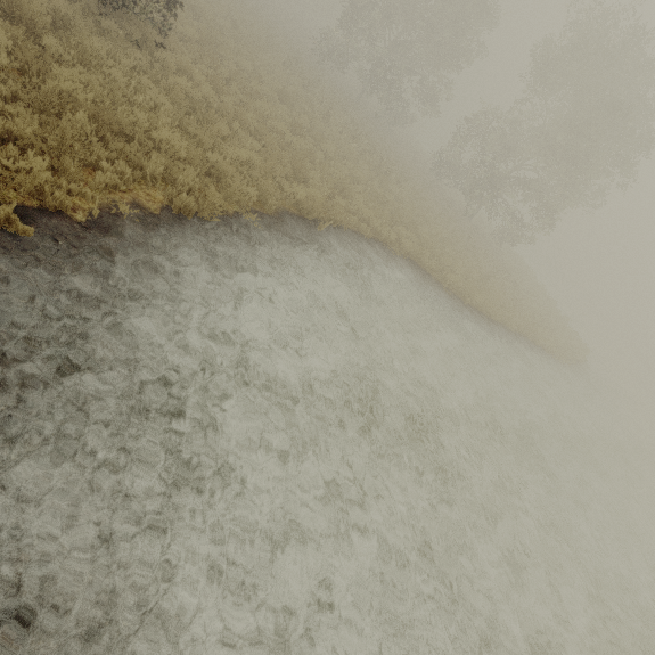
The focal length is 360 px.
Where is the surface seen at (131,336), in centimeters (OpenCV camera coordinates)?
(-262, 13, 493)

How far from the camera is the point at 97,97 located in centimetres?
706

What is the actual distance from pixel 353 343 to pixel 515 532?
5.35 meters

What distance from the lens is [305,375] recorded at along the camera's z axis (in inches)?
262

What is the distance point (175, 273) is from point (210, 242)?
1.39 m

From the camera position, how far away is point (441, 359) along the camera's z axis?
35.5 ft

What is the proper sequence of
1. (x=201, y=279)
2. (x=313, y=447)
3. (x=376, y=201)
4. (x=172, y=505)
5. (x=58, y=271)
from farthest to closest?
(x=376, y=201), (x=201, y=279), (x=313, y=447), (x=58, y=271), (x=172, y=505)

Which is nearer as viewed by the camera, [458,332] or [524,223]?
[458,332]

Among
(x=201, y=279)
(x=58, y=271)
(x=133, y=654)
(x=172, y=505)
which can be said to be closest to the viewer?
(x=133, y=654)

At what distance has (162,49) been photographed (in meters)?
11.2

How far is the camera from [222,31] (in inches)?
714

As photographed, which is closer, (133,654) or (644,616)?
(133,654)

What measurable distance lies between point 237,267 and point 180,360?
9.02 feet

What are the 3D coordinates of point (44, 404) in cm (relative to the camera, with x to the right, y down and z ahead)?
(-292, 81, 380)

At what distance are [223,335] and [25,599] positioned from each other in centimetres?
381

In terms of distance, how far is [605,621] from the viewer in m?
7.55

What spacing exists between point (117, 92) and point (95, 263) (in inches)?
190

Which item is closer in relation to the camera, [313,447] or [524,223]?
[313,447]

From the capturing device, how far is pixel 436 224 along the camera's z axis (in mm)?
21271

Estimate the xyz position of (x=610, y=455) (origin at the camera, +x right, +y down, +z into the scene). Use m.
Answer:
(12.40, 5.62, 15.53)

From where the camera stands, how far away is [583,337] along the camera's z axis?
34.2 m

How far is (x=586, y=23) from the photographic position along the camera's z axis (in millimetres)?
22822
